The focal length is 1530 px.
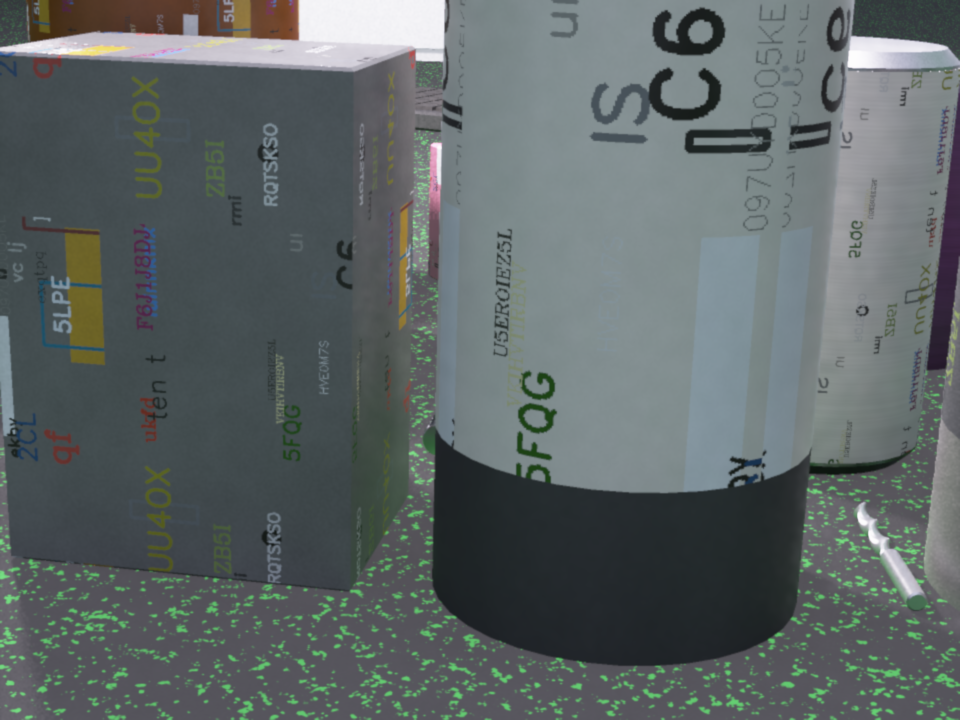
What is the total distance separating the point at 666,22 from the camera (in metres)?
0.29

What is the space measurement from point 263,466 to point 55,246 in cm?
6.9

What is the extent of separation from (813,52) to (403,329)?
0.14 meters

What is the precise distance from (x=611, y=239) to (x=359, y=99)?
0.224ft

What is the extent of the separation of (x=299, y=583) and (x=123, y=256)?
87 millimetres

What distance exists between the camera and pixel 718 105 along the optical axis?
0.30 m

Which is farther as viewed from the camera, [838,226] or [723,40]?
[838,226]

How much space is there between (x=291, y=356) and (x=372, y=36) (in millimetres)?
1347

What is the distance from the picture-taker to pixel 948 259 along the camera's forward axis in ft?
1.77

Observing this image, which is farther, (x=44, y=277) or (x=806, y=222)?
(x=44, y=277)

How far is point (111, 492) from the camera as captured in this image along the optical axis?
1.194 feet

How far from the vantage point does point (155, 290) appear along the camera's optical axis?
34.8cm

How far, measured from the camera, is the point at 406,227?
15.40 inches

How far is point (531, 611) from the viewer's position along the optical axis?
0.33 meters

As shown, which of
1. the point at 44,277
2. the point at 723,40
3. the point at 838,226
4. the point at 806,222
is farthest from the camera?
the point at 838,226

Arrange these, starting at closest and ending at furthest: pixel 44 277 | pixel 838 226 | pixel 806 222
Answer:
pixel 806 222 → pixel 44 277 → pixel 838 226

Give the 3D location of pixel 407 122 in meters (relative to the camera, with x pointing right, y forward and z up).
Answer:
(-0.018, 0.383, 0.059)

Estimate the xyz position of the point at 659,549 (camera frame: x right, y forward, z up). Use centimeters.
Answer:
(3.8, 32.2, -4.0)

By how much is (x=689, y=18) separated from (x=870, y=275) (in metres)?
0.16

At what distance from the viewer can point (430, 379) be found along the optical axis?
528 mm

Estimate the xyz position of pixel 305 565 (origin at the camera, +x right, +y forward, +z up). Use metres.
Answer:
(-0.041, 0.360, -0.048)

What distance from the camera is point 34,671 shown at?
31.9 centimetres

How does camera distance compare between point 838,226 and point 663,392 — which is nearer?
point 663,392
